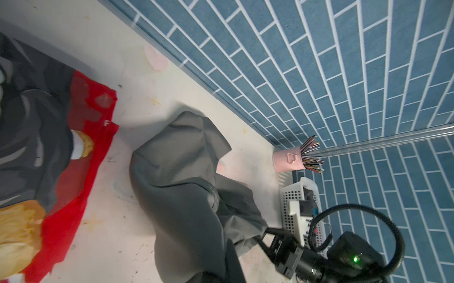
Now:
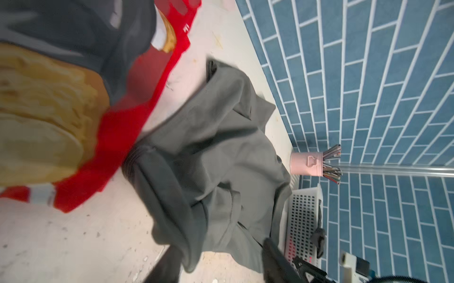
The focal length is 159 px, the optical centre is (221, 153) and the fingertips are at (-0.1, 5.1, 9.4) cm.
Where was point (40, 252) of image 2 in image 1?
out of view
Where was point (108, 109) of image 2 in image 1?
[45, 216]
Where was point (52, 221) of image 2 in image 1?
out of view
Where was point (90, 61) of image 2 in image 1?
[25, 195]
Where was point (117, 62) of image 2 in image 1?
[46, 185]
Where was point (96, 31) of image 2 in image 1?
[25, 176]
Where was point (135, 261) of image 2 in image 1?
out of view
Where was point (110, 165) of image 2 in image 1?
[61, 244]
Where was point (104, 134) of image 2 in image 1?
[47, 231]
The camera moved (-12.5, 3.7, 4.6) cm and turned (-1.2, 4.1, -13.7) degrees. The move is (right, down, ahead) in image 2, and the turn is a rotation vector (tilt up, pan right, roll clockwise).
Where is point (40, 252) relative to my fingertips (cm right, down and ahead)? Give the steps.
In image 1: out of view, so can't triangulate
Depth by eye: about 10.5 cm
Right of the camera: about -12.1 cm
Down from the camera: about 6.1 cm
From the fingertips = (right, down, depth) - fingertips = (-12.1, 6.1, 10.5) - (-0.1, 5.1, 9.4) = (-12.0, 1.0, 1.1) cm
Is that point where the fingertips would close? no
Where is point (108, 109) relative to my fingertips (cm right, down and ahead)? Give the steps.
In image 1: (45, 216)
Lens distortion: small
Without the rotation = (45, 216) rotated by (1.2, -4.1, 13.7) degrees = (8, 169)
Parallax in x = 8 - 108 = -100 px
Pixels from centre = 8 - 221 = -213 px
Depth = (focal length * move right - pixels from centre * move ahead) / parallax = (159 * (-12.5) - (-213) * 4.6) / (-100) = (-1987.5 - (-979.8)) / (-100) = -1007.7 / (-100) = 10.1 cm
Right of the camera = (x - centre x) * depth / focal length = (108 - 221) * 10.1 / 159 = -7.2 cm
Down from the camera = (y - centre y) * depth / focal length = (109 - 153) * 10.1 / 159 = -2.8 cm
From the fingertips = (right, down, depth) - fingertips = (-7.2, -2.8, 10.1) - (-0.1, 5.1, 9.4) = (-7.1, -7.9, 0.7) cm
Is that point where the fingertips would close? no
